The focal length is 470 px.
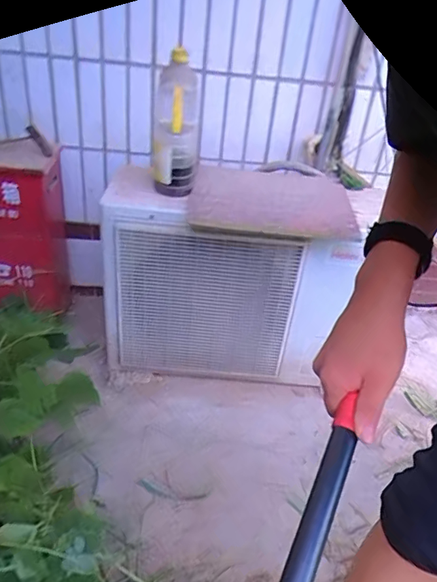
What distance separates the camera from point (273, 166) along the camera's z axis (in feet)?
4.545

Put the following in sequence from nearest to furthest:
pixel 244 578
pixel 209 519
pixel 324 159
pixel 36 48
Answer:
pixel 244 578, pixel 209 519, pixel 36 48, pixel 324 159

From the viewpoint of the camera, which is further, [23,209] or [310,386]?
[310,386]

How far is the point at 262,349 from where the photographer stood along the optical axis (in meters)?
1.308

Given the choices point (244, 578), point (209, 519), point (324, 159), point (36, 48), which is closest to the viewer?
point (244, 578)

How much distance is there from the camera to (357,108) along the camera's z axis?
4.325 ft

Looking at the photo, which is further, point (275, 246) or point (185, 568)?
point (275, 246)

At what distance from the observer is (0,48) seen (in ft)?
3.854

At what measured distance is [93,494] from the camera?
1.071 metres

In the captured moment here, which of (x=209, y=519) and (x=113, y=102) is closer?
(x=209, y=519)

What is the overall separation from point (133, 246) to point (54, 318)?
0.553 meters

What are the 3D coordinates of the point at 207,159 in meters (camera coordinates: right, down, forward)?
(-0.032, -0.385, 1.371)

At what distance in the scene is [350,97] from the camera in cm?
129.5

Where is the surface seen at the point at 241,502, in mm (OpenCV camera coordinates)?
(53, 498, 1097)

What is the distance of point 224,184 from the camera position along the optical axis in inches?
47.84

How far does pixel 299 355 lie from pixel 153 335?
0.423m

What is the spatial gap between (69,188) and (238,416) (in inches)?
31.18

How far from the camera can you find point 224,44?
1.250 m

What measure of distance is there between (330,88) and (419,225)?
3.203 feet

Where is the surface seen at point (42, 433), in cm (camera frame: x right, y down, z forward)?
(-41.5, 33.8, 110.2)

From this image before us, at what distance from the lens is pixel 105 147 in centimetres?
136.0

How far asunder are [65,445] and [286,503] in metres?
0.551

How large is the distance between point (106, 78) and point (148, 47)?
0.453ft
